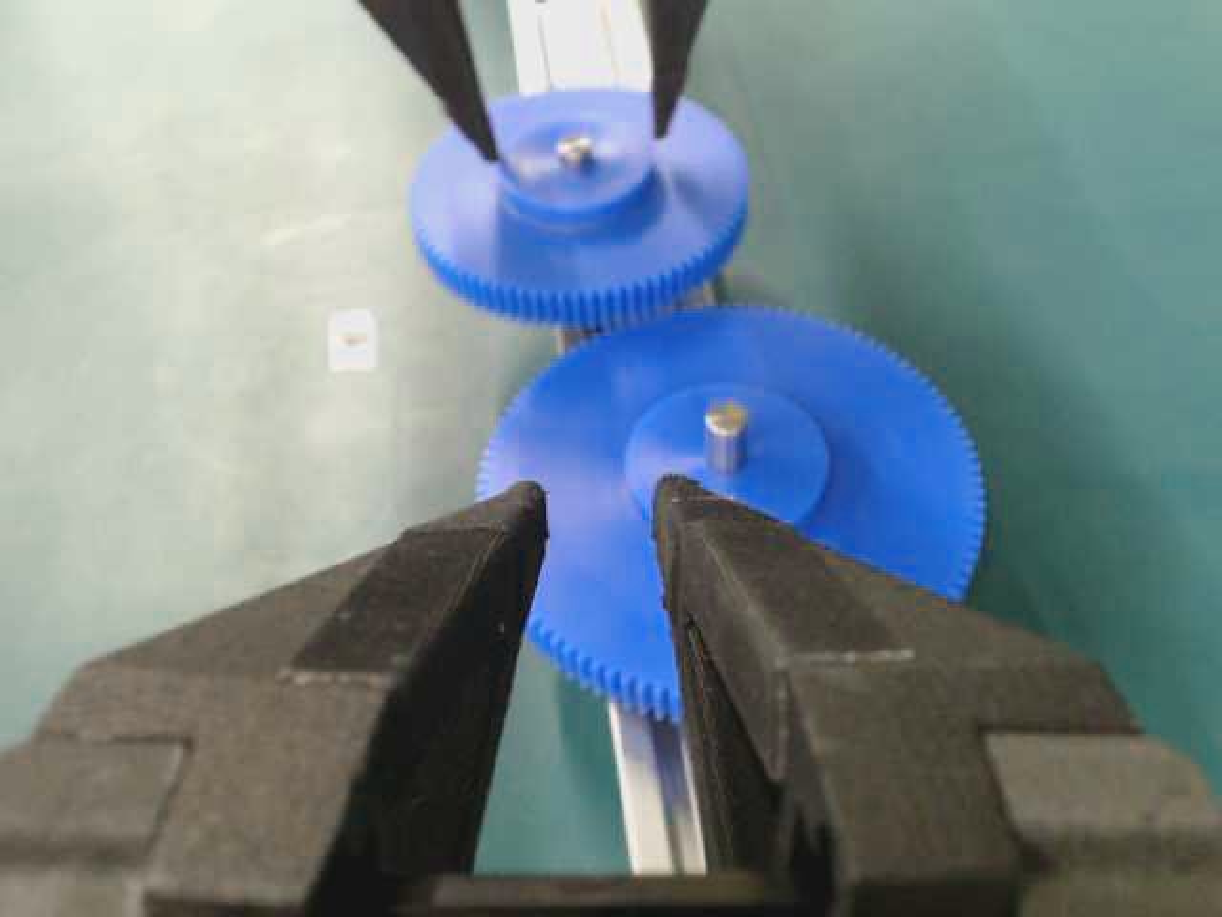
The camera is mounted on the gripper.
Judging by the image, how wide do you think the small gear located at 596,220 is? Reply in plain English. Somewhere near 4.4 inches.
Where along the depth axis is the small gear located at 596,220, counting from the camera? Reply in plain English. 15.9 inches or so.
